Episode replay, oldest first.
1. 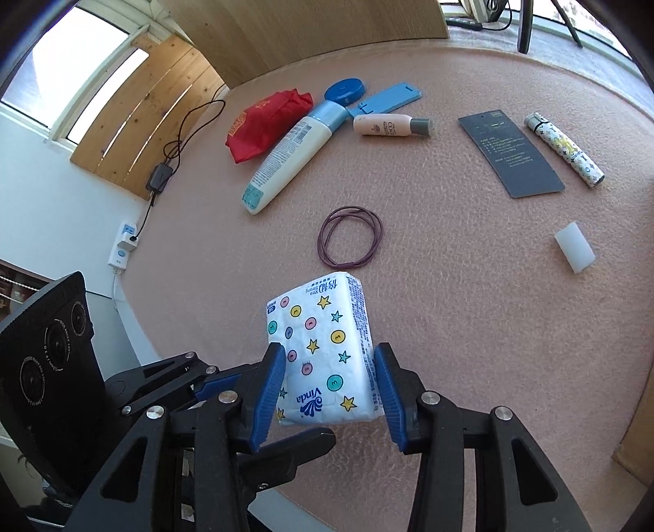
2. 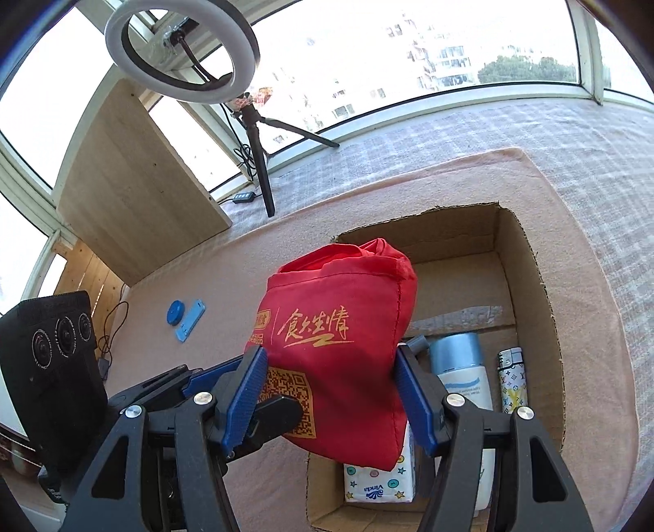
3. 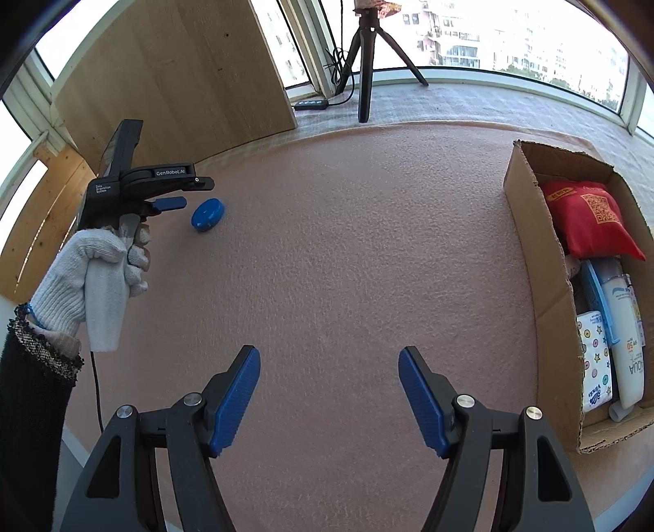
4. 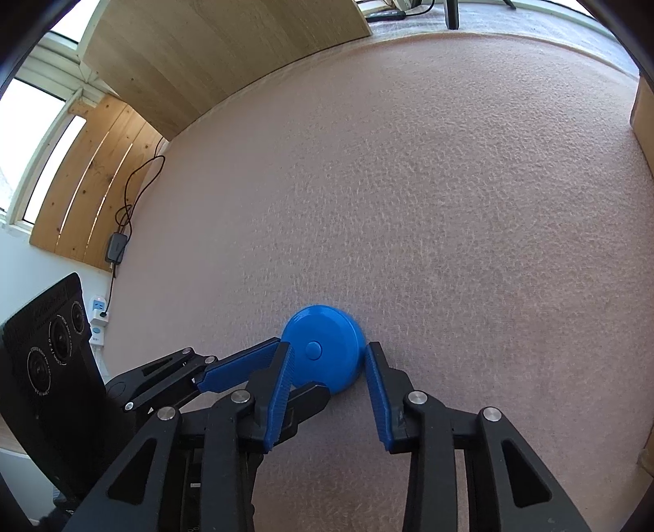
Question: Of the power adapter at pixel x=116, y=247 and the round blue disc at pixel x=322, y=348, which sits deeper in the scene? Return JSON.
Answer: {"answer": "power adapter"}

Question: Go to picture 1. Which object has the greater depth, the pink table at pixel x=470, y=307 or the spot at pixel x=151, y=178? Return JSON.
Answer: {"answer": "spot at pixel x=151, y=178"}

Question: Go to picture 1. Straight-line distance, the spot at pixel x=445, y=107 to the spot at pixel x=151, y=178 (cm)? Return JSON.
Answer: {"answer_cm": 58.5}

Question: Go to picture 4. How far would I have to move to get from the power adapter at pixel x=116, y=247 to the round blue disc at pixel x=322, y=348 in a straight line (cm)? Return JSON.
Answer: {"answer_cm": 56.6}

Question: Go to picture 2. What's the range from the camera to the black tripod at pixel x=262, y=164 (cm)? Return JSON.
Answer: {"answer_cm": 38.0}

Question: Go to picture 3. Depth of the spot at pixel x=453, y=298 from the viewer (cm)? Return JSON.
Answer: {"answer_cm": 18.6}

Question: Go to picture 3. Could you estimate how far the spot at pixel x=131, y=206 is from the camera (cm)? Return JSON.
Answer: {"answer_cm": 18.4}

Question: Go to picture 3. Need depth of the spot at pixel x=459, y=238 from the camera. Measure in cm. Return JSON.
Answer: {"answer_cm": 20.5}

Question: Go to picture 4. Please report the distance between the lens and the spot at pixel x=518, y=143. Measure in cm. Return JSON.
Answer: {"answer_cm": 10.6}

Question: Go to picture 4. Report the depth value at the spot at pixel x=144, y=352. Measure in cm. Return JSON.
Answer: {"answer_cm": 26.6}

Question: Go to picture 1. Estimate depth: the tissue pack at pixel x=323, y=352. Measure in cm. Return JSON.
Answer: {"answer_cm": 11.4}

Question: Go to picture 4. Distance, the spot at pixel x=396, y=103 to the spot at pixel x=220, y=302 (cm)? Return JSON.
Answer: {"answer_cm": 22.0}

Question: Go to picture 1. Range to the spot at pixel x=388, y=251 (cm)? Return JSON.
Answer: {"answer_cm": 17.2}

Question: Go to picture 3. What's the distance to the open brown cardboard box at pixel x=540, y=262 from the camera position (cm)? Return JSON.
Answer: {"answer_cm": 14.6}

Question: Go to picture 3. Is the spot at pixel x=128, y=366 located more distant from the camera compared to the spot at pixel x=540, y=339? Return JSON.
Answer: {"answer": true}

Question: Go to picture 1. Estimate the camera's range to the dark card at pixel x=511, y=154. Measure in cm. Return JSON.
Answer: {"answer_cm": 13.7}

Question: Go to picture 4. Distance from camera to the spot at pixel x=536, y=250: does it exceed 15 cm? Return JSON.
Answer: {"answer": false}

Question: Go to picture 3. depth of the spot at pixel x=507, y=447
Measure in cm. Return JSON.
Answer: {"answer_cm": 5.6}

